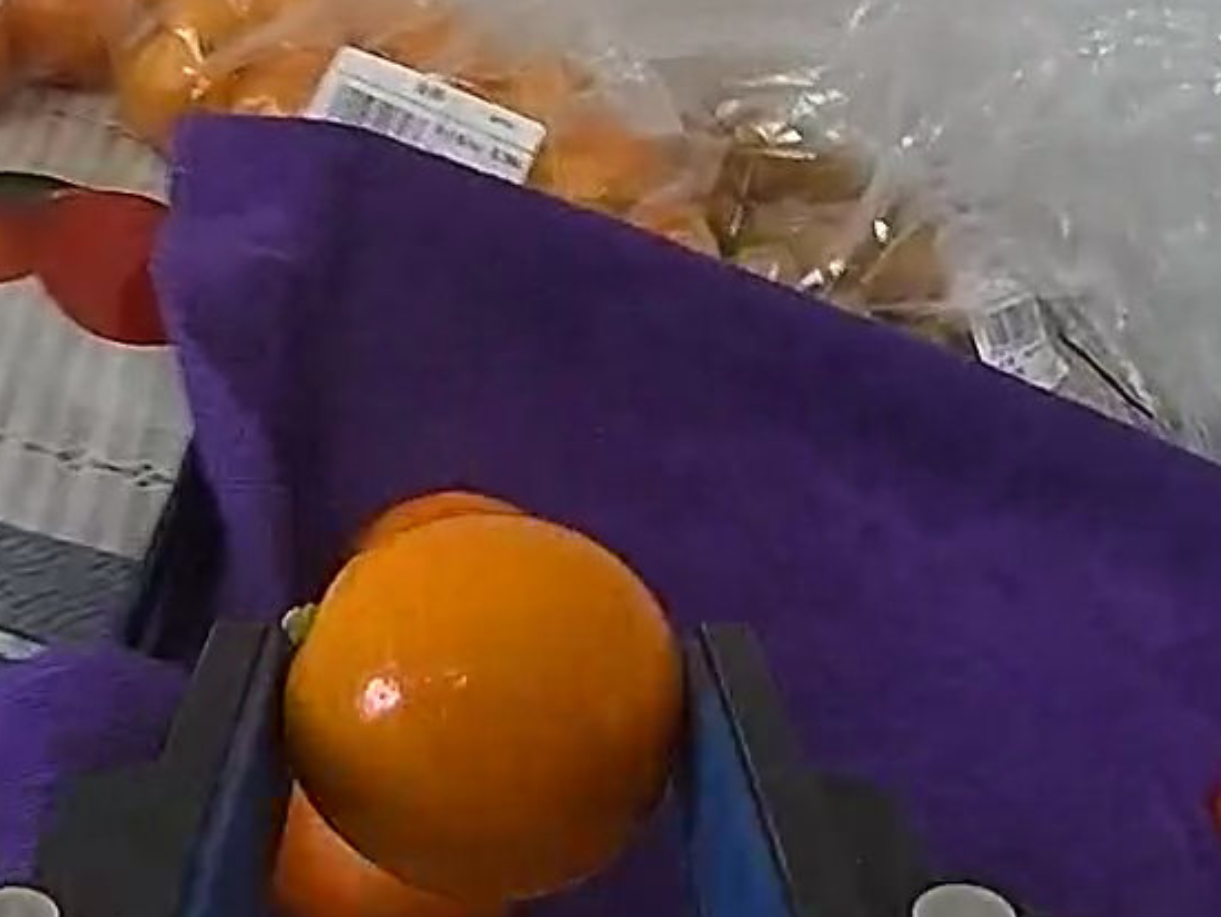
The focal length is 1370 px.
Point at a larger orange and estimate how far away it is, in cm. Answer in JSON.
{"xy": [482, 700], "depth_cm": 10.0}
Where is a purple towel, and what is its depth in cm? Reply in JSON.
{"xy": [1037, 620], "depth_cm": 31.4}
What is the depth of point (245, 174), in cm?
28.8
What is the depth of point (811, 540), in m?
0.31
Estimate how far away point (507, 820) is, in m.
0.10
